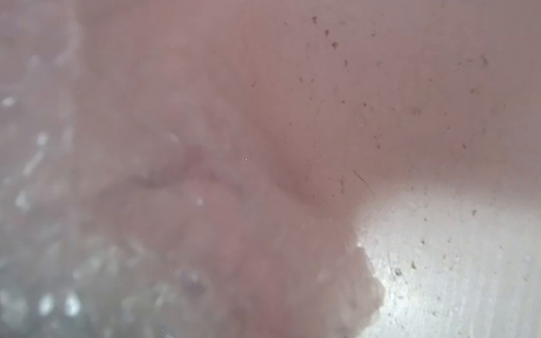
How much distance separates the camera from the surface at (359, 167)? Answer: 148 mm
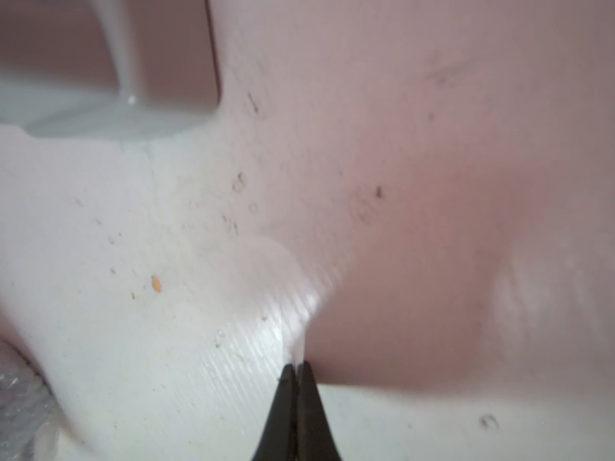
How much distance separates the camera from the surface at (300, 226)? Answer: 81 mm
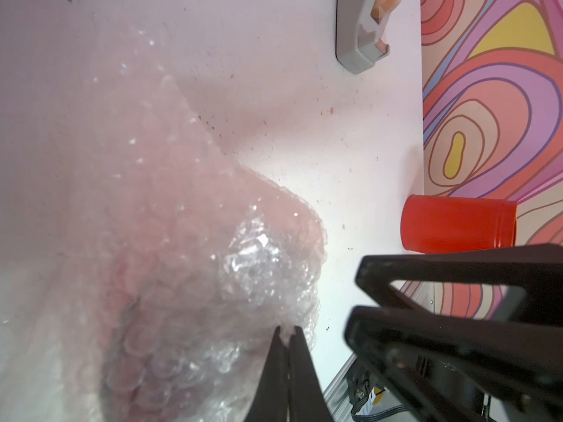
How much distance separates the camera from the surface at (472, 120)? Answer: 460 mm
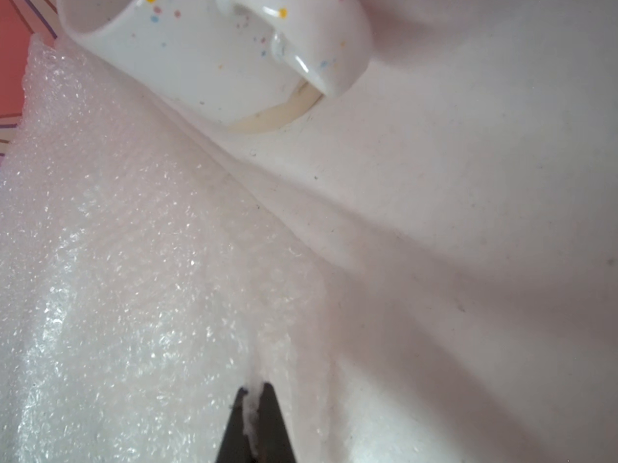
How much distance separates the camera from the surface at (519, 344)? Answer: 116 mm
